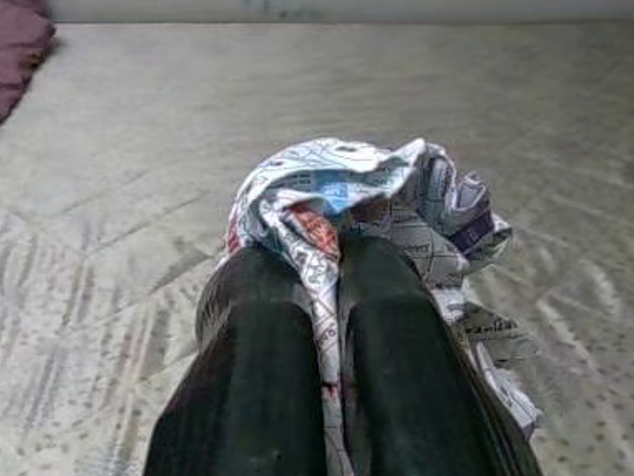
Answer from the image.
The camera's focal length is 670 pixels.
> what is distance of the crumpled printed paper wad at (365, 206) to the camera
97 mm
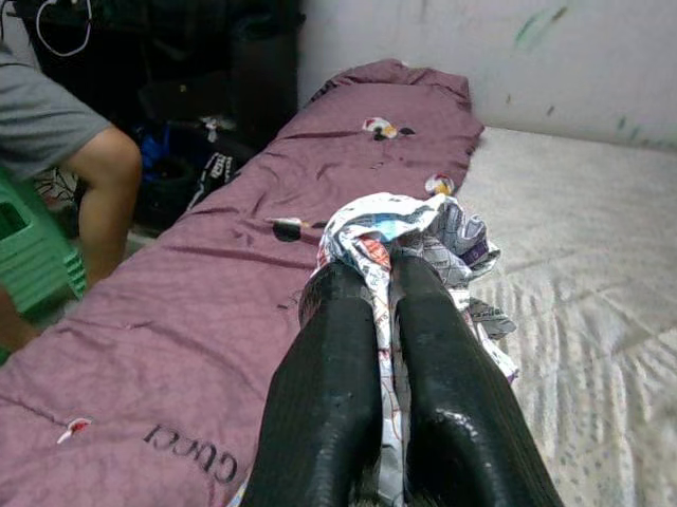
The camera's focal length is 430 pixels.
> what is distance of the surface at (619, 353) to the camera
585 mm
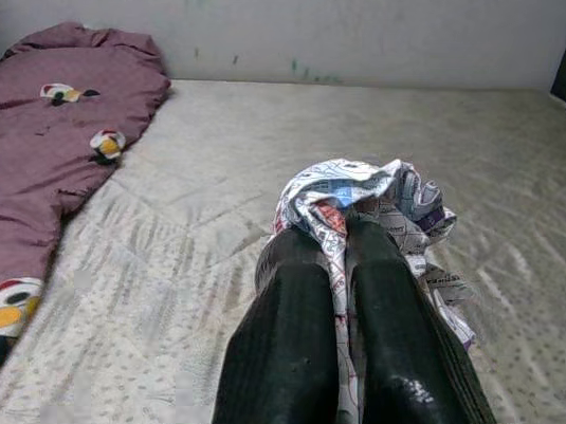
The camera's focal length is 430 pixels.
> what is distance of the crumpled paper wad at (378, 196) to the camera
98 mm
